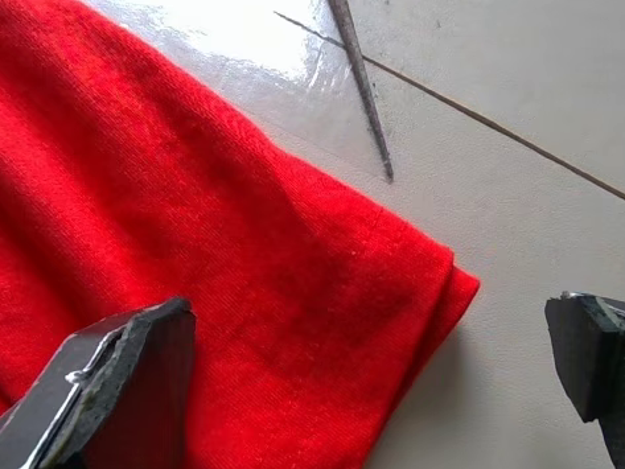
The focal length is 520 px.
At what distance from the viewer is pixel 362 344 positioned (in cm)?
10.2

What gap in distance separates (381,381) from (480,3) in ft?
0.39

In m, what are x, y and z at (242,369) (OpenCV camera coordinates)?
(-0.014, 0.026, 0.100)

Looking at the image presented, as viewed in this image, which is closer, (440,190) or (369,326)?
(369,326)

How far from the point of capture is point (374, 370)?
101 mm

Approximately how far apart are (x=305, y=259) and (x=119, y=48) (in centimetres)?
6.6

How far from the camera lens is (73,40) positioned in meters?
0.12

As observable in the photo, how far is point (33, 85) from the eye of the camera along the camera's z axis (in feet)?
0.38

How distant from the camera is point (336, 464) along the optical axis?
95mm

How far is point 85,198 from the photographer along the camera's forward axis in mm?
108

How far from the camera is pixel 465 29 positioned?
0.15 metres

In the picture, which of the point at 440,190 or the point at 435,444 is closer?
the point at 435,444

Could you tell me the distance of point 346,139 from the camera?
0.433 feet

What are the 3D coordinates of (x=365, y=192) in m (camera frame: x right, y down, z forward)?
(0.013, -0.010, 0.126)

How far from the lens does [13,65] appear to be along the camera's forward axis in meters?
0.12

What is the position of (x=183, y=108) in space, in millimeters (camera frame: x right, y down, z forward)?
(-28, -27, 115)

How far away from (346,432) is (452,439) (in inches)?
0.94

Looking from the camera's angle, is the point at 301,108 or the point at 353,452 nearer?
the point at 353,452

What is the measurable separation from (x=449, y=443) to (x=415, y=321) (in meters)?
0.03

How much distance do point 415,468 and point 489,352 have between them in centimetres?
2.9
